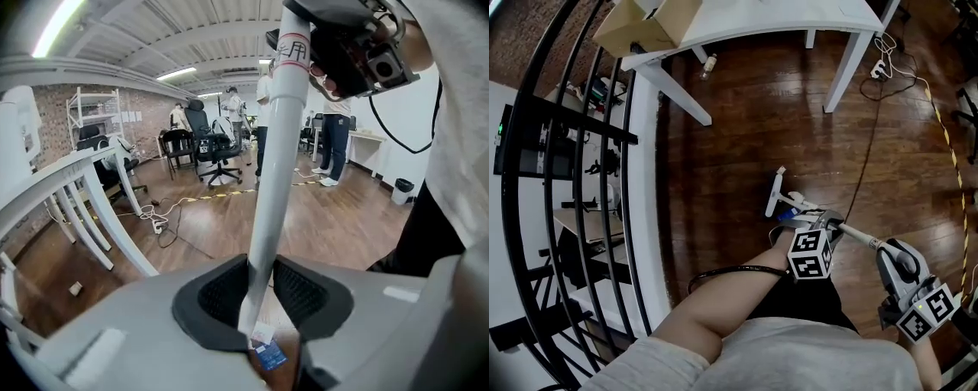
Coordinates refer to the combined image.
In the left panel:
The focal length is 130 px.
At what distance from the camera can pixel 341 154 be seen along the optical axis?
1.47 m

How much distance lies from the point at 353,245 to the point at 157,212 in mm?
1929

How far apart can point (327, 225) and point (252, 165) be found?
2.04 meters

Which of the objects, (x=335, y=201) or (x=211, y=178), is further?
(x=211, y=178)

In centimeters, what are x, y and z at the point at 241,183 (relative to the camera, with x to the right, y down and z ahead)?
(-4.5, -17.0, 190.1)

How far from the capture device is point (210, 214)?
128.8 cm

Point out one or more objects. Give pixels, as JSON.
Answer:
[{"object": "pale grey tubular broom handle", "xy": [271, 169]}]

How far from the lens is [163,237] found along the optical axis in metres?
1.03

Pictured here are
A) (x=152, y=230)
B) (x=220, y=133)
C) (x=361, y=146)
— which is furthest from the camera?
(x=361, y=146)

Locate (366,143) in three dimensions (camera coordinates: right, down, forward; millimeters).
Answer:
(2613, -1135, 1978)

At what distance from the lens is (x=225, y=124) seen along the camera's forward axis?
1701 millimetres

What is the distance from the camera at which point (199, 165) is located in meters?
2.74

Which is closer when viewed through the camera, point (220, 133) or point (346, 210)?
point (346, 210)

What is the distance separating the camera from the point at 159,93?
156.95 inches

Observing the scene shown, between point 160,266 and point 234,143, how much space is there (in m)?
1.67

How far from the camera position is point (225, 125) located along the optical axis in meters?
1.69

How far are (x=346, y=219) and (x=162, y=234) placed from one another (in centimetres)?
175.0

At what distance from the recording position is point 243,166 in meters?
2.64
